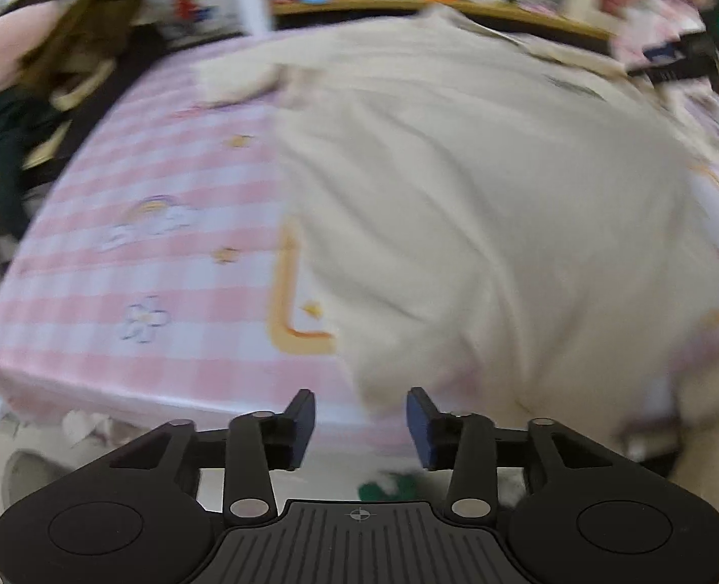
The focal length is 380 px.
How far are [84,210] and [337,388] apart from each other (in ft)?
1.002

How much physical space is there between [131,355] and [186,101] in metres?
0.324

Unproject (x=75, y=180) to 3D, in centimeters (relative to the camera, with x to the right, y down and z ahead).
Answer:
(-31.8, -12.9, 32.2)

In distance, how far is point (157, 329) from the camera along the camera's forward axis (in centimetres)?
22.4

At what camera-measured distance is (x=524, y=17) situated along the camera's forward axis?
47.4 cm

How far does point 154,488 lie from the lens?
59mm

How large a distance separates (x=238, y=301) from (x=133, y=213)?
0.151 m

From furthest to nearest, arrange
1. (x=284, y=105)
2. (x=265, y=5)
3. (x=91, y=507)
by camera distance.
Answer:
1. (x=265, y=5)
2. (x=284, y=105)
3. (x=91, y=507)

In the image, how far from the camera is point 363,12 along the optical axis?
1.684 ft

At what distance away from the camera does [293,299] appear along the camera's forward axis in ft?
0.763

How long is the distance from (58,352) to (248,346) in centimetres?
16.2

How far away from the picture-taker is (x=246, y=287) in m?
0.238

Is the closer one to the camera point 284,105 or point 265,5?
point 284,105

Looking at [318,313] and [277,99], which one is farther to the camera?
[277,99]

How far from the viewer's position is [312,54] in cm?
40.9

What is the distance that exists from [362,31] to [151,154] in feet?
1.061

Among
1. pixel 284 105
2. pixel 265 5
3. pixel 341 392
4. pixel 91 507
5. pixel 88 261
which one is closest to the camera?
pixel 91 507

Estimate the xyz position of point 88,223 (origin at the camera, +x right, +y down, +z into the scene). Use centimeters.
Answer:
(-25.2, -6.6, 28.3)

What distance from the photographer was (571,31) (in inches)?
18.58

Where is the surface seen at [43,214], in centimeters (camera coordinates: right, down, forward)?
(-34.5, -8.8, 29.9)

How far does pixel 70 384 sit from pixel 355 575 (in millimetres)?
263

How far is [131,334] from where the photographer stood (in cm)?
22.3

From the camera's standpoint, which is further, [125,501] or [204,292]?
[204,292]
